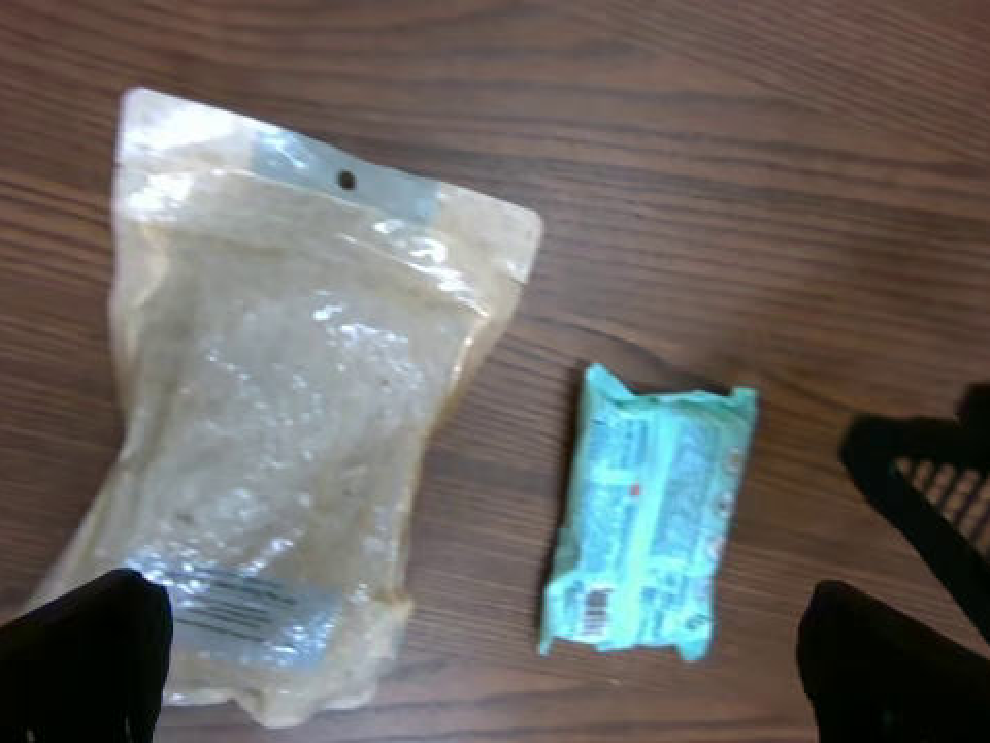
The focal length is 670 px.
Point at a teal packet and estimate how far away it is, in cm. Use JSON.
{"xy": [650, 510], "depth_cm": 28.3}
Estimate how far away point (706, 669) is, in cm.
32.1
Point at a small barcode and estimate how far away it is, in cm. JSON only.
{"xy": [592, 609], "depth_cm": 28.9}
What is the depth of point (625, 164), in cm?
29.2
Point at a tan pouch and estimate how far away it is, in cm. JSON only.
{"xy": [279, 455], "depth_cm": 24.4}
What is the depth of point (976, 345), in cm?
33.0
